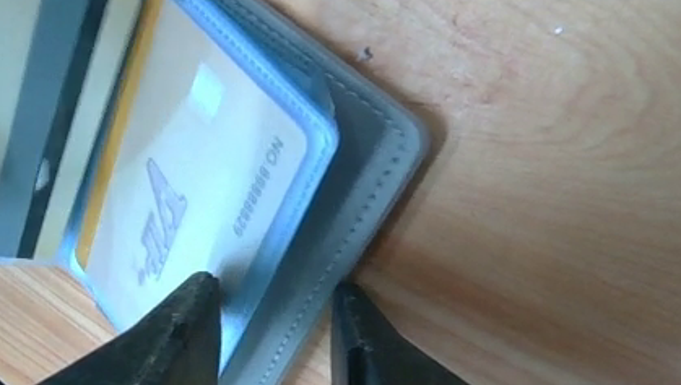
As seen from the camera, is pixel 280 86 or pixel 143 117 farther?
pixel 143 117

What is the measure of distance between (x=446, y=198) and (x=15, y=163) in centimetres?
10.0

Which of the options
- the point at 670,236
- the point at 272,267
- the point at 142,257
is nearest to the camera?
the point at 670,236

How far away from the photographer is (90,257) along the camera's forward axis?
0.181m

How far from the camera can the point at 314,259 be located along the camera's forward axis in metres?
0.145

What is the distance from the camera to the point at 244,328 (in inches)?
5.86

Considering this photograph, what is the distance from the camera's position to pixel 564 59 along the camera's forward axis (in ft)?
0.375

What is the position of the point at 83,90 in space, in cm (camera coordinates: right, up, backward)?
(-5.7, 2.3, -15.3)

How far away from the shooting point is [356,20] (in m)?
0.132

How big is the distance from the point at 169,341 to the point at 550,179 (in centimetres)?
6.9

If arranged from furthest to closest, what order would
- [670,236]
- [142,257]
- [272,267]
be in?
[142,257] → [272,267] → [670,236]

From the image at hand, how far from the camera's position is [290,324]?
0.154 m

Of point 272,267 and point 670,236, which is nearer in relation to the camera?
point 670,236

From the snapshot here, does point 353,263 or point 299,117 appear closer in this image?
point 299,117

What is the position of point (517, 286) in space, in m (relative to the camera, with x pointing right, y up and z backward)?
(0.032, -0.017, -0.130)

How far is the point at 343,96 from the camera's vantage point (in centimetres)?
13.4

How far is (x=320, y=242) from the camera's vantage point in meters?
0.144

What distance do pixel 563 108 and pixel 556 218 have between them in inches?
0.76

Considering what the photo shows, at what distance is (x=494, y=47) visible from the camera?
0.120 meters

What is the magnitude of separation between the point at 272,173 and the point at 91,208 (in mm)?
69

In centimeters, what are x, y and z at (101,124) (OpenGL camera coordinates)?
(-5.7, 1.6, -16.2)

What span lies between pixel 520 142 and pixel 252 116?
0.159 feet

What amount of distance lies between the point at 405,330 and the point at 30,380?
0.158 meters
